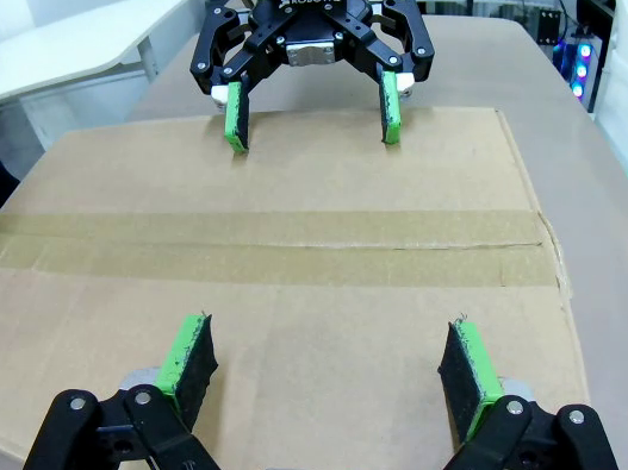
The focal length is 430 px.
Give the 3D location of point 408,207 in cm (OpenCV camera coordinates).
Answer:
(4.7, -1.3, 21.0)

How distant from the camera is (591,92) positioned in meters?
1.770

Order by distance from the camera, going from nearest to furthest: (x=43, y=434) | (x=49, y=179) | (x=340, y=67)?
(x=43, y=434), (x=49, y=179), (x=340, y=67)

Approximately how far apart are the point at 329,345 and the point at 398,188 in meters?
0.096

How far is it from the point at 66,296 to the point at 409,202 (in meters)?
0.181

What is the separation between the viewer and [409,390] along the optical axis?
145 millimetres

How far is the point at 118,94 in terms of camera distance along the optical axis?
5.827 ft

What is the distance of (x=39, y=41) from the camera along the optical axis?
3.422 feet

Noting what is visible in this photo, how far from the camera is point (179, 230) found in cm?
21.9

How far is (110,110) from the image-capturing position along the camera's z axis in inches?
68.26

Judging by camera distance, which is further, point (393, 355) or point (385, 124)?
point (385, 124)

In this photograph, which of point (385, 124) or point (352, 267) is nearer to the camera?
point (352, 267)

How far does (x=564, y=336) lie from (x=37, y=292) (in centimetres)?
25.1

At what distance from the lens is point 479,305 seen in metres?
0.167

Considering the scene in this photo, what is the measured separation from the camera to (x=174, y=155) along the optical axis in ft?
0.876

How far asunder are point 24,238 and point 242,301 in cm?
16.1

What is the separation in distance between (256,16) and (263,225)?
0.152 meters

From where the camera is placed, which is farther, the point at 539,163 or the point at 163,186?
the point at 539,163

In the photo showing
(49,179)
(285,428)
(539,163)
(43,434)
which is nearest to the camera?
(43,434)

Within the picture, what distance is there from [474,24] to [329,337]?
0.664 m

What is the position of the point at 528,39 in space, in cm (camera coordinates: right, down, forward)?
(34.5, -31.0, 58.5)

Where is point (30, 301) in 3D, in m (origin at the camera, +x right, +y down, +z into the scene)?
(-0.149, 0.036, 0.192)

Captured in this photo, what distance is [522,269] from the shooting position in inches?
6.94
